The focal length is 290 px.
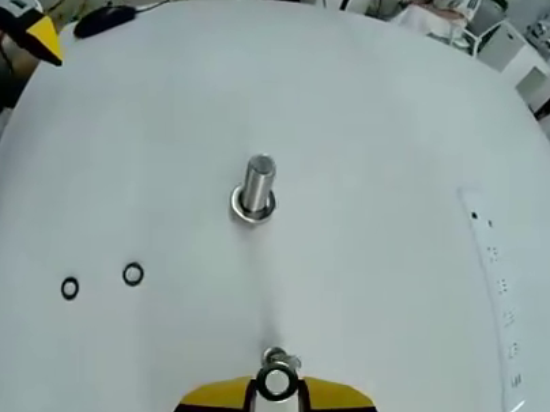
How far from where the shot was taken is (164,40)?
0.344 metres

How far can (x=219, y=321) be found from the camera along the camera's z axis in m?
0.194

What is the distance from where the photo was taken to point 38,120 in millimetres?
252

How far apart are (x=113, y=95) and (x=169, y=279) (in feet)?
0.751

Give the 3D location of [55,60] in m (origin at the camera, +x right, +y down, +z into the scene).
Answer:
(-0.151, -0.113, 0.141)

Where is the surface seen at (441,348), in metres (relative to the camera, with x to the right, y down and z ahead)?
(0.159, 0.126, 0.213)

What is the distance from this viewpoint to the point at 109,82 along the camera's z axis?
29.1 cm

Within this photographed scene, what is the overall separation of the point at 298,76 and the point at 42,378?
414 mm

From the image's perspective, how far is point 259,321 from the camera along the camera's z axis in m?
0.200

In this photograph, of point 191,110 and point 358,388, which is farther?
point 191,110

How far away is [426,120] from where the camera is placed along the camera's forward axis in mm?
357

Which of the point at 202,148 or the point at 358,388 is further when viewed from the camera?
the point at 202,148

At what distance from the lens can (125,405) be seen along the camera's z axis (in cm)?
15.1

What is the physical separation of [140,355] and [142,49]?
375mm

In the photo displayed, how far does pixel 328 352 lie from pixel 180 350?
11.2 centimetres

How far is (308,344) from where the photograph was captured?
0.197 metres

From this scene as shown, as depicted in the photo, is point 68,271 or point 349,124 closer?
point 68,271
